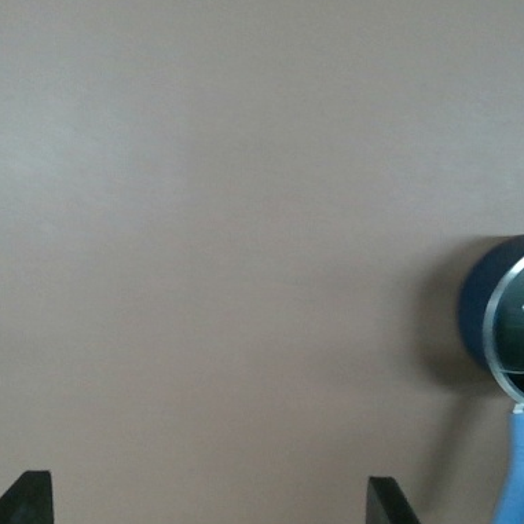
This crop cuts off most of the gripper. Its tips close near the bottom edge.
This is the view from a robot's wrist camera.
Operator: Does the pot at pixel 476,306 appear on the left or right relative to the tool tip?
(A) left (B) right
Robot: (B) right
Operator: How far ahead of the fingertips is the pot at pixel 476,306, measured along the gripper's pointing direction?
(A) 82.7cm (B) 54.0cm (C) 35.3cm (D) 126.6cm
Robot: (C) 35.3cm
